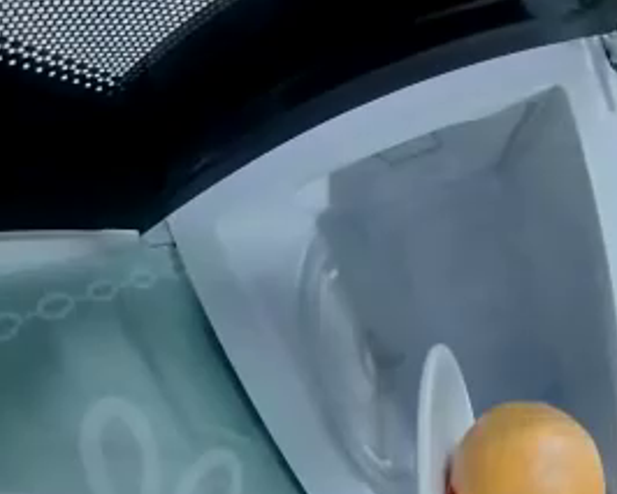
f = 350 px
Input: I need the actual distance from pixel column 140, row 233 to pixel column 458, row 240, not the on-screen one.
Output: 32 centimetres.
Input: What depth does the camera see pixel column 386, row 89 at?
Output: 15 centimetres.
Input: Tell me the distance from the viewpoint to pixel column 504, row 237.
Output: 37 centimetres.
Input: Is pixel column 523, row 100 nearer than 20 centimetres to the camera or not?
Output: Yes.
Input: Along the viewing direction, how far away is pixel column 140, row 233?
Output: 23 centimetres.
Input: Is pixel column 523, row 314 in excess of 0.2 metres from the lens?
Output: Yes.
